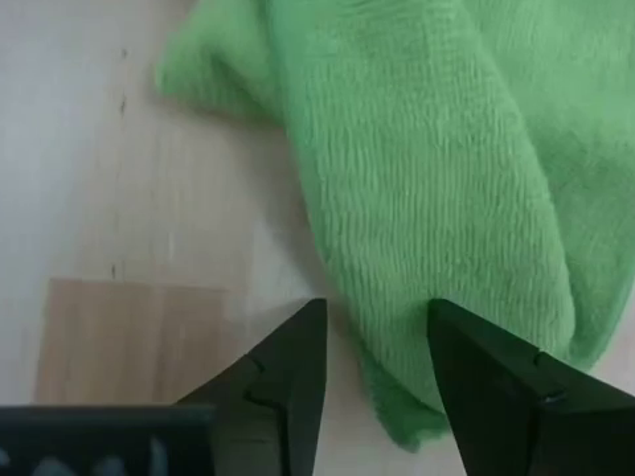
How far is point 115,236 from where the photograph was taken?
10.2cm

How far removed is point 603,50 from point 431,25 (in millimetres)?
82

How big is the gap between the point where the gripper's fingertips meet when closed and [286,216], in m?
0.03

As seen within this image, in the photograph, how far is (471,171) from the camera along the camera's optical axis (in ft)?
0.33

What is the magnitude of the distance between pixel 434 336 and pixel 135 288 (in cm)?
7.1

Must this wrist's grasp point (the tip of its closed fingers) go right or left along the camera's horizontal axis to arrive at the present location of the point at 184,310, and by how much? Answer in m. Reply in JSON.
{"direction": "left", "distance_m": 0.047}

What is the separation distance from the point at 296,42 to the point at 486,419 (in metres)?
0.09

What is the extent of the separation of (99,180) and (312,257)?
0.177ft

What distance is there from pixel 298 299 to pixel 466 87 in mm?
65

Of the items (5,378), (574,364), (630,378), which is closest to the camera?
(5,378)

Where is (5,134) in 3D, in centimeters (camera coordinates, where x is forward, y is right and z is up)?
(9.8, -6.9, 2.3)

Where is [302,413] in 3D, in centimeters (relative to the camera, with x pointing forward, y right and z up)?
(7.0, -0.2, -2.8)

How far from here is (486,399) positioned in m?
0.07

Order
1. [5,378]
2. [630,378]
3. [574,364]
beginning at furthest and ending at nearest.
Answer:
[630,378]
[574,364]
[5,378]

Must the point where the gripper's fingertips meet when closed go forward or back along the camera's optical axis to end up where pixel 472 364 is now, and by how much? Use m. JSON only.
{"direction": "back", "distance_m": 0.030}

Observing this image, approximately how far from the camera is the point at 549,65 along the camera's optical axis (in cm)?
13.1

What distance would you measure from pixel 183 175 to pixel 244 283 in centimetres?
3.0

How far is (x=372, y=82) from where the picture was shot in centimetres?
9.7

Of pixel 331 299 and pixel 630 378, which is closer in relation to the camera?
pixel 331 299

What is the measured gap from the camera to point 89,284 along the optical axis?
0.10 meters

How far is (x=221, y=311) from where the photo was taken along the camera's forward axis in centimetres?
10.7

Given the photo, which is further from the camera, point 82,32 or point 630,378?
point 630,378

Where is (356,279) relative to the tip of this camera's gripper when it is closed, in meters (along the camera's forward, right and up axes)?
(-0.007, -0.006, 0.009)

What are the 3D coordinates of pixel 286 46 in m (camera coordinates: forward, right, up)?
(0.096, -0.007, 0.043)

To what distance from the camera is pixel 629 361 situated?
0.14 meters

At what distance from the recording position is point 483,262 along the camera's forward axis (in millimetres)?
104
